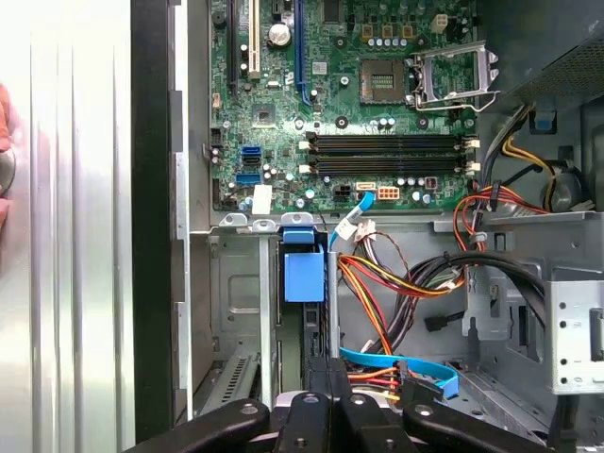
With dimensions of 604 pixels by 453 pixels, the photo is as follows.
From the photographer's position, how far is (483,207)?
0.33 meters

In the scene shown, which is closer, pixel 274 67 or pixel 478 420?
pixel 478 420

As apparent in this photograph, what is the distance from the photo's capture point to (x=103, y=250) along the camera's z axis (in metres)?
0.36

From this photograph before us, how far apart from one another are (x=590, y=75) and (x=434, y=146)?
120 mm

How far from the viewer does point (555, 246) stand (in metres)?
0.24

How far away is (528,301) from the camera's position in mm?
248

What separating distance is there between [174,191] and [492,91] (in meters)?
0.28

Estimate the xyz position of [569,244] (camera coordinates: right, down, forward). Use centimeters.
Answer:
(16.7, 0.8, 23.0)

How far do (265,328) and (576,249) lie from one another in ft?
0.63

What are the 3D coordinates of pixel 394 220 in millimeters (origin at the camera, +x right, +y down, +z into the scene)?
(88, -11, 353)

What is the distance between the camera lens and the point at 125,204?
1.175 feet

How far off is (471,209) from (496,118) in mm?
94

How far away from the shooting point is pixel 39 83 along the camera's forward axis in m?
0.36

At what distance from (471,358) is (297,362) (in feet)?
0.75

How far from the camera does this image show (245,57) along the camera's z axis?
1.107 feet

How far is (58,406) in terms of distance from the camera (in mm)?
355

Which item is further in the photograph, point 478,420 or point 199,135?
point 199,135

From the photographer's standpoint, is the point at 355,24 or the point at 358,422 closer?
the point at 358,422

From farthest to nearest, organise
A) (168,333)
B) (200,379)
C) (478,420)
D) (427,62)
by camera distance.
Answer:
(427,62) > (200,379) > (168,333) > (478,420)

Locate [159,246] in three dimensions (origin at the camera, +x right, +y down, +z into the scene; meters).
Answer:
(-0.071, 0.008, 0.184)

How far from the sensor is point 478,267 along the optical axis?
0.30 metres

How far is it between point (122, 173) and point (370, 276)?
25.4 cm

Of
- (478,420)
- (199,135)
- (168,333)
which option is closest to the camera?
(478,420)
